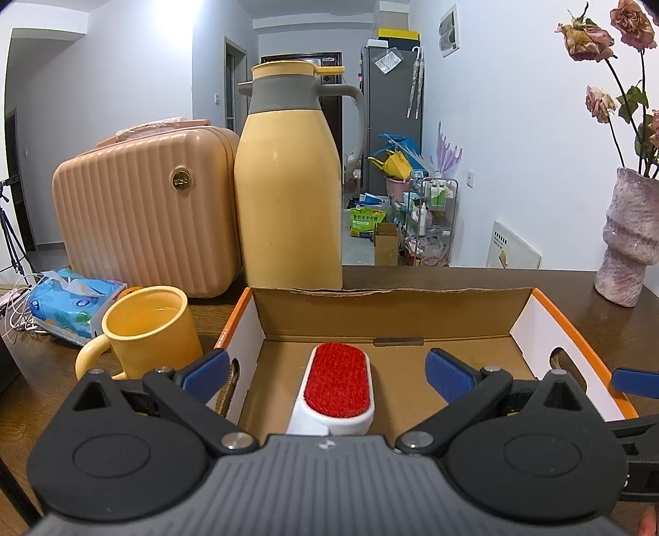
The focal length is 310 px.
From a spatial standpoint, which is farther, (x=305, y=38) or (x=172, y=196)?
(x=305, y=38)

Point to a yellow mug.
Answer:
(146, 329)

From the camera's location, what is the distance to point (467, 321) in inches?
12.81

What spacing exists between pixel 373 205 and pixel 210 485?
2.75 m

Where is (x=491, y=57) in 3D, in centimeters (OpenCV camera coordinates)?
(82.5, -110.6, 110.9)

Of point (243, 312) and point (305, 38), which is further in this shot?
point (305, 38)

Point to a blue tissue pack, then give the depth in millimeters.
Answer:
[69, 298], 291 millimeters

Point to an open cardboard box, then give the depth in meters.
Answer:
(386, 307), 0.320 meters

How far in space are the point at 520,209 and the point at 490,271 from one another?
848mm

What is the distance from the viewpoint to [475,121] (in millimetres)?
1447

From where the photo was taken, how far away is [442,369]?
0.12 meters

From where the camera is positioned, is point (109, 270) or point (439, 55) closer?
point (109, 270)

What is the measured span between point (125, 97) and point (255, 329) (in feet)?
9.75

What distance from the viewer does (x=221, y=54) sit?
2460mm

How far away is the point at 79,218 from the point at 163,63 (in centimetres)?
254.6

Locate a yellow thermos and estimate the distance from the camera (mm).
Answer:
(287, 185), 340 mm

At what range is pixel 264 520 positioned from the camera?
0.04m

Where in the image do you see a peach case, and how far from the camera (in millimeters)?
[144, 205], 339 millimeters

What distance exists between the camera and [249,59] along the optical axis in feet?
10.88

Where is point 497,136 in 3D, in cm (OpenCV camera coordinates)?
(82.4, -67.7, 123.2)

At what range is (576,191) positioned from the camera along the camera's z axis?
2.404 feet

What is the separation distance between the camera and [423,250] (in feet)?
6.73

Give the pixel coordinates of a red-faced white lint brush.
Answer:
(336,384)
